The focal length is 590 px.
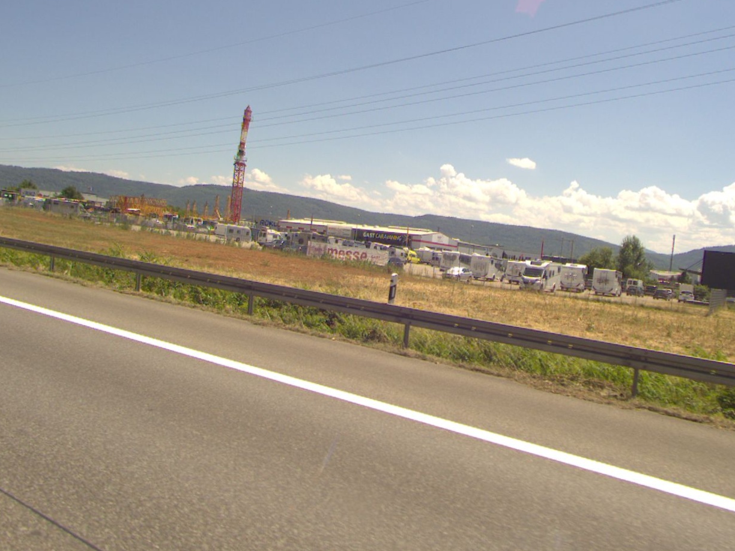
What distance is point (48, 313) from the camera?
1048 centimetres

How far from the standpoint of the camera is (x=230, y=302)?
1596 centimetres

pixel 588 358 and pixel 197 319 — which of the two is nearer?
pixel 588 358

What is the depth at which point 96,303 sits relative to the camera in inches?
485

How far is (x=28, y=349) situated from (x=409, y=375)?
471 cm

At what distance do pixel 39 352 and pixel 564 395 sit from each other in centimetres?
667

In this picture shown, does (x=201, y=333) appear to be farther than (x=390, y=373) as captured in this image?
Yes

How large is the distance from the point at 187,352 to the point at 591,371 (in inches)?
269

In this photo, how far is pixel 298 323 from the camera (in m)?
12.4

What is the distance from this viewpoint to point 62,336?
8306mm

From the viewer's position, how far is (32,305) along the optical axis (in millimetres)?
10778

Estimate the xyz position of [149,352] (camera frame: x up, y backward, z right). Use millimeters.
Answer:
(-943, -7749, -2755)

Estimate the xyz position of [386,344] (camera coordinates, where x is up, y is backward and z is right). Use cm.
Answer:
(-125, -1108, 37)

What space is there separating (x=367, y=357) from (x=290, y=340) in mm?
1555

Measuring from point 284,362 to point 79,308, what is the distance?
16.7 feet

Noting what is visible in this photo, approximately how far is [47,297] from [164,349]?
5049 millimetres

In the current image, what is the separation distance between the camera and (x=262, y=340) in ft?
33.1

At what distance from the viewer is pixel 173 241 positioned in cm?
4834

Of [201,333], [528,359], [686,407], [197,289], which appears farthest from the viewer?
[197,289]

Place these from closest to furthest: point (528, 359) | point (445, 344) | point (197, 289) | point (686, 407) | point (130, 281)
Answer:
point (686, 407), point (528, 359), point (445, 344), point (197, 289), point (130, 281)

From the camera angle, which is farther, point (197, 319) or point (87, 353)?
point (197, 319)

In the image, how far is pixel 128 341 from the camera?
328 inches

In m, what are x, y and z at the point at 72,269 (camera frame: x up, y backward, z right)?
(0.19, -20.18, -9.66)
